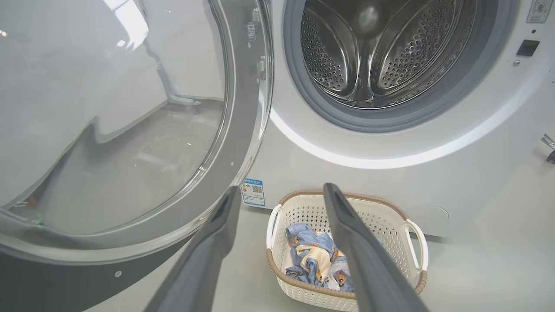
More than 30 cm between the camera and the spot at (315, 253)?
yes

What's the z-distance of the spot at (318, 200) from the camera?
52.3 cm

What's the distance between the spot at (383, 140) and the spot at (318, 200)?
20.0 cm

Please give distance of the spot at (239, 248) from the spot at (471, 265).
58.9 cm

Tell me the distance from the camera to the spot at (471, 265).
50.9 cm

